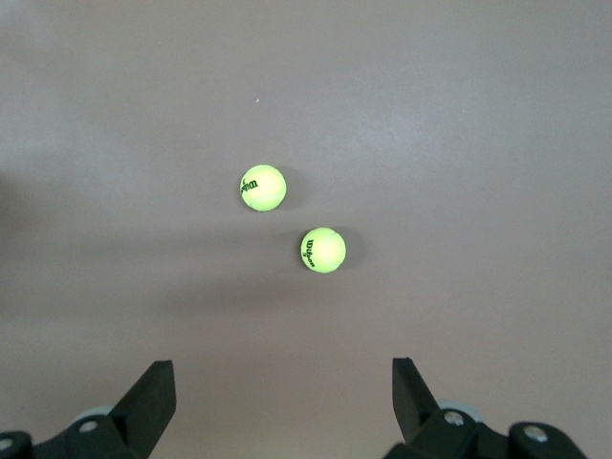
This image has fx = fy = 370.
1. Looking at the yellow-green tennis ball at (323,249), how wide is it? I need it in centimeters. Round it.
Probably around 7 centimeters.
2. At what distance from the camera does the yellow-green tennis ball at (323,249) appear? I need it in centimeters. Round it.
The camera is 54 centimeters from the yellow-green tennis ball at (323,249).
